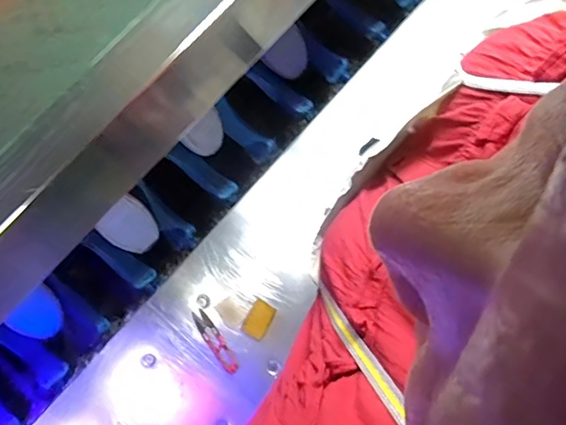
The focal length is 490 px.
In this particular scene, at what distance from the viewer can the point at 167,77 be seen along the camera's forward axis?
2.031 feet

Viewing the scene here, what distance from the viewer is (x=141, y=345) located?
714mm

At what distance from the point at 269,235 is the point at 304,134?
0.176 metres

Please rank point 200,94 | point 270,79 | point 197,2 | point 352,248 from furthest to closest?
point 270,79
point 200,94
point 197,2
point 352,248

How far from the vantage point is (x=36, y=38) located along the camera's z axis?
0.342 meters

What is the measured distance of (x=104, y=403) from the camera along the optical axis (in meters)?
0.706

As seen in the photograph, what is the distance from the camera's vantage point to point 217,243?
738 mm

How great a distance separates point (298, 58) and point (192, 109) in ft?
0.896

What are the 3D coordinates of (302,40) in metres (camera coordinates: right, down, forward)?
(0.034, -0.298, 0.845)

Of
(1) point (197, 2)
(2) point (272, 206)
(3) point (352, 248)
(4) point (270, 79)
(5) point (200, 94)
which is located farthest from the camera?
(4) point (270, 79)

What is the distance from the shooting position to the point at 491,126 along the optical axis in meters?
0.273

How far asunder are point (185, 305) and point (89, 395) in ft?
0.611

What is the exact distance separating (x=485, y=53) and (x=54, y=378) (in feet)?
2.433

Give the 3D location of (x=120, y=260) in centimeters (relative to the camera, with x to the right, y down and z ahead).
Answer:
(-26.1, 7.7, 78.4)

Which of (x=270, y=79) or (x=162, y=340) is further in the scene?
(x=270, y=79)

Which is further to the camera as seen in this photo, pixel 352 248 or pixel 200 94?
pixel 200 94

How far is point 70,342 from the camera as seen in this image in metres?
0.861

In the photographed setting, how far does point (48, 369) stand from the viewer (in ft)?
2.480

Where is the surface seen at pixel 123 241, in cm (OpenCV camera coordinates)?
(-25.3, 4.6, 77.6)

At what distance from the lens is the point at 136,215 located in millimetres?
780

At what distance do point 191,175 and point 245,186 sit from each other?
0.441 feet

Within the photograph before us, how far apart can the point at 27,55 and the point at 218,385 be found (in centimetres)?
51.8

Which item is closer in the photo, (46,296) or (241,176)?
(46,296)
